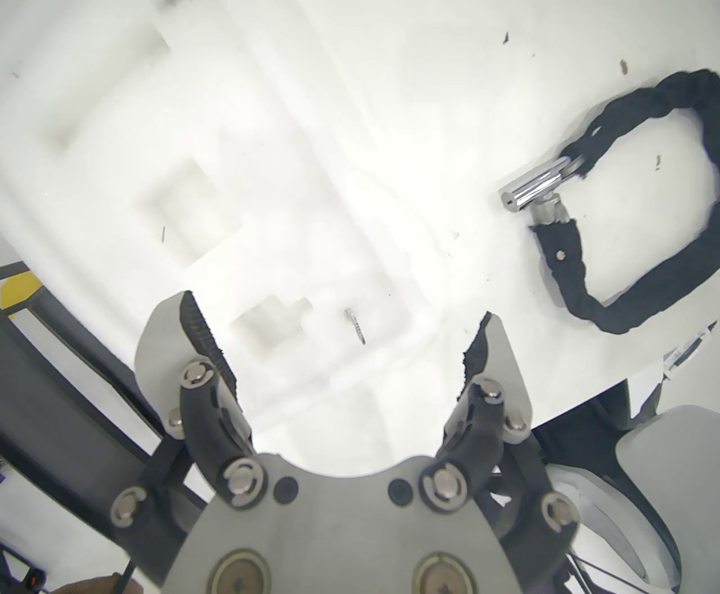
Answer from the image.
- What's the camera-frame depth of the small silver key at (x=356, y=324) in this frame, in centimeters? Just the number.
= 18.8
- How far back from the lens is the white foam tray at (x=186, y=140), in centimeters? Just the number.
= 14.3
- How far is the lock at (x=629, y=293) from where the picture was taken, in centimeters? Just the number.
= 22.8
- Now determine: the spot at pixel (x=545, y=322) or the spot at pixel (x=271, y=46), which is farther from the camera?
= spot at pixel (x=545, y=322)
